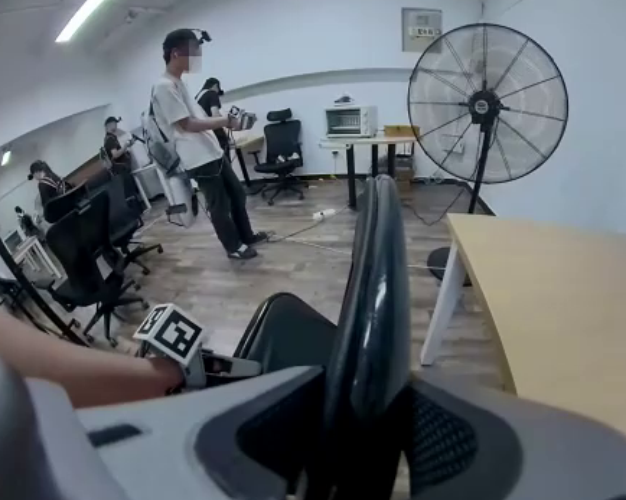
### What's the distance from my viewpoint to the spot at pixel (x=160, y=347) (mm)? Reply in plain English.
260mm, roughly.

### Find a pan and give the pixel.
No pan in view, so I can't say.

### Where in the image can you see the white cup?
I don't see the white cup anywhere in the frame.

### Determine the distance from the standing fan at (x=488, y=105) to the spot at pixel (x=287, y=229). Report lengths in mm. Reply in plain English.
About 1891mm apart.

